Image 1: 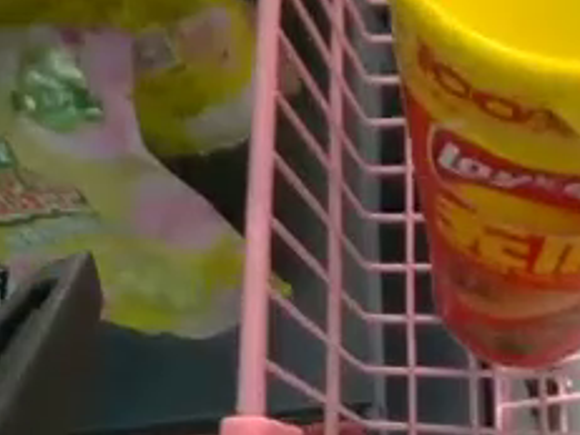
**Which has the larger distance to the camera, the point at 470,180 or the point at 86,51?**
The point at 86,51.

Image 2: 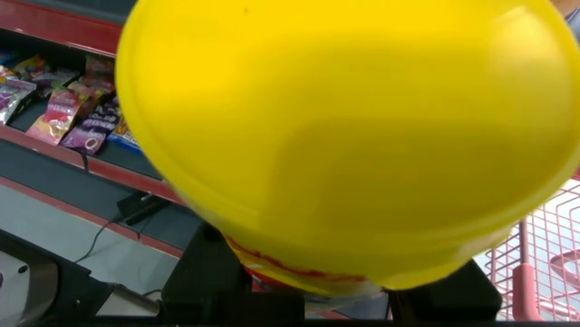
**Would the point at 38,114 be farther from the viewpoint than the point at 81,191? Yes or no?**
No.

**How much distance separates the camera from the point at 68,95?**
0.842 meters.

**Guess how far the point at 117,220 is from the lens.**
1.109 meters.

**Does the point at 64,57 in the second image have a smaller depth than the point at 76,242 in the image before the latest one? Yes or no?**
No.

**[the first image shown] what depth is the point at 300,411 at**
0.425 meters.

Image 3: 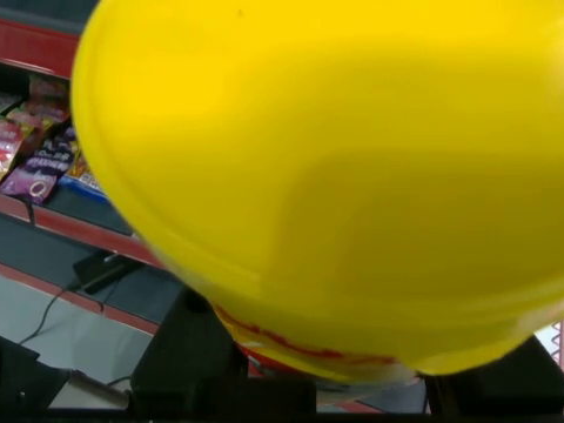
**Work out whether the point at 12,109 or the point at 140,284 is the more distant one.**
The point at 140,284.

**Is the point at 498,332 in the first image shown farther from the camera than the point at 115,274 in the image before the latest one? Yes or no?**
No.

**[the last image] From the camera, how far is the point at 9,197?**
0.783 meters.

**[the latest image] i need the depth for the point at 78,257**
1.179 meters.

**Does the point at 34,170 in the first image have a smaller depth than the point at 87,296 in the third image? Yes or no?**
Yes.

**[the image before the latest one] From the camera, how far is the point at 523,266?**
0.384 meters.

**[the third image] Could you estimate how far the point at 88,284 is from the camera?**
1.083 meters.

